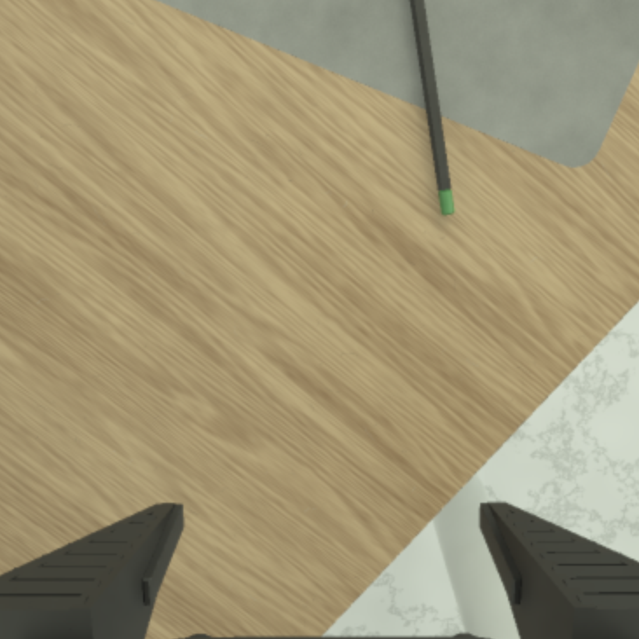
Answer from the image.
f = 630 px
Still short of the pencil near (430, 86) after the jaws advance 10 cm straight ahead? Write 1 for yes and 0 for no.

1

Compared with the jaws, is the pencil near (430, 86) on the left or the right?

Should be right.

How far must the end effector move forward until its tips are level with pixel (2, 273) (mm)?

Roughly 248 mm.

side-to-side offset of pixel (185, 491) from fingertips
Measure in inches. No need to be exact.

My estimate is 4 in to the left.

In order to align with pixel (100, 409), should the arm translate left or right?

Left!

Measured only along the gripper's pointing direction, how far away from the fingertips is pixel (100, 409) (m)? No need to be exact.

0.24 m or so.

